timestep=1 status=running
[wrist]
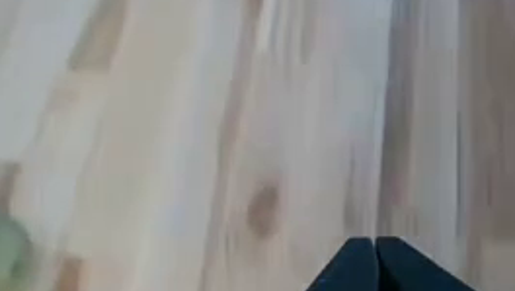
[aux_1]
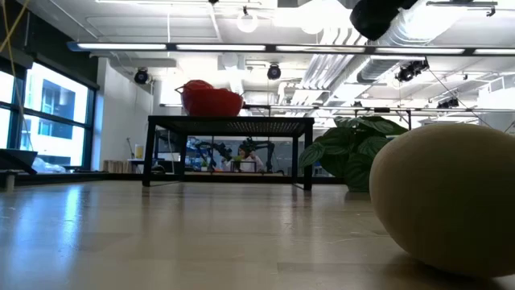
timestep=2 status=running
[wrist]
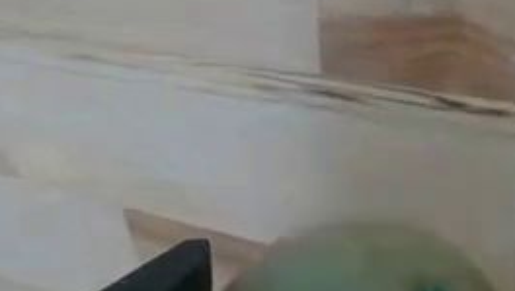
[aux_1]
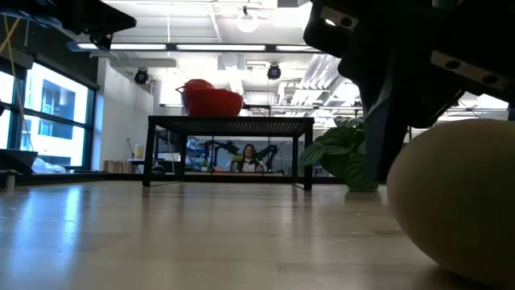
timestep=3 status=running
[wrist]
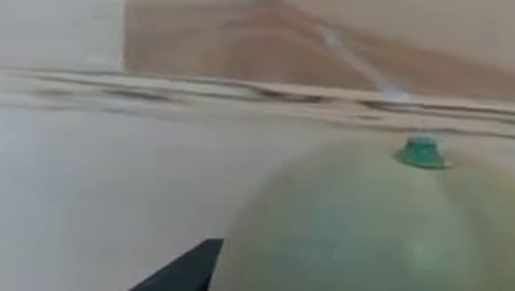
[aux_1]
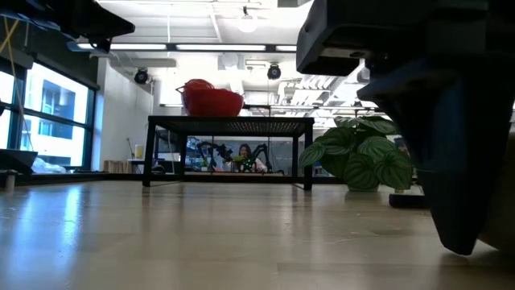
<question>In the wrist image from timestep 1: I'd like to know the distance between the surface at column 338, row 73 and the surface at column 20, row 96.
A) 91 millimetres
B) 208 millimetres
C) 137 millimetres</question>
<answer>B)</answer>
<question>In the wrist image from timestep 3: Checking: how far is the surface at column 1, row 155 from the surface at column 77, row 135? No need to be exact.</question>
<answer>14 millimetres.</answer>
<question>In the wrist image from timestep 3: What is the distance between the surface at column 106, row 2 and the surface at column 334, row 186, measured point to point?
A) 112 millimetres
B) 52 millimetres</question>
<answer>B)</answer>
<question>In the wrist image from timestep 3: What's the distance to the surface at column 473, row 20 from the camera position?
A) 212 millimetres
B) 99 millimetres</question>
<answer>B)</answer>
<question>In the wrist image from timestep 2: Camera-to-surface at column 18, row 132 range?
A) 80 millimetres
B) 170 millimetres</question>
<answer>B)</answer>
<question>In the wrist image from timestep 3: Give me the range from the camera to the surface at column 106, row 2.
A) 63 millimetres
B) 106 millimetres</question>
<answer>B)</answer>
